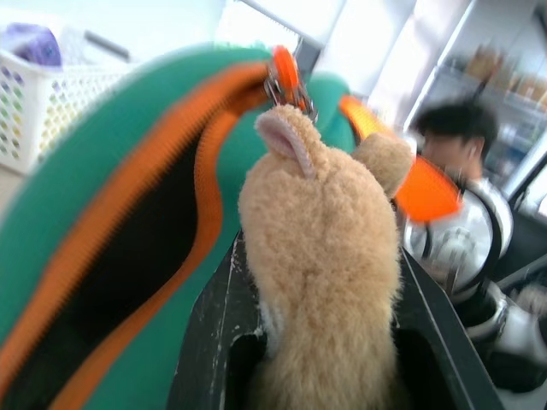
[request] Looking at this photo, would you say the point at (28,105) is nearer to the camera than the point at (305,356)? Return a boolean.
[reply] false
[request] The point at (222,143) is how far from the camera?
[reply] It's roughly 100 mm from the lens.
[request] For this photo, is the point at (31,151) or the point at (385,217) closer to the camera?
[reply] the point at (385,217)
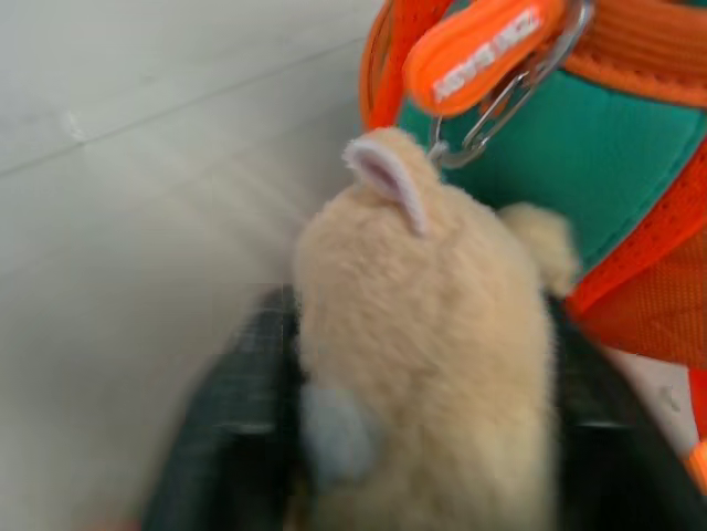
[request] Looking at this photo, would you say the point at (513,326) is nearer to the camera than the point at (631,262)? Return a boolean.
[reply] true
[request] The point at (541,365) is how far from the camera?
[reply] It's roughly 61 mm from the lens.
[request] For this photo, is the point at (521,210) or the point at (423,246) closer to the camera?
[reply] the point at (423,246)
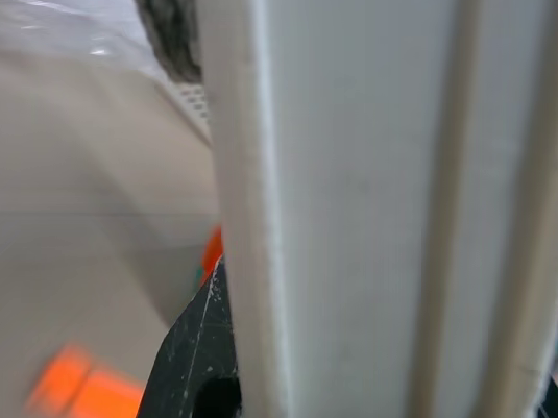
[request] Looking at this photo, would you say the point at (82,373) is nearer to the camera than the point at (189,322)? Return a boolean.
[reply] false
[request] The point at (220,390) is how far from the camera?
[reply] It's roughly 60 mm from the lens.
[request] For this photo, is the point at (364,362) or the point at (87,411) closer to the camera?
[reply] the point at (364,362)
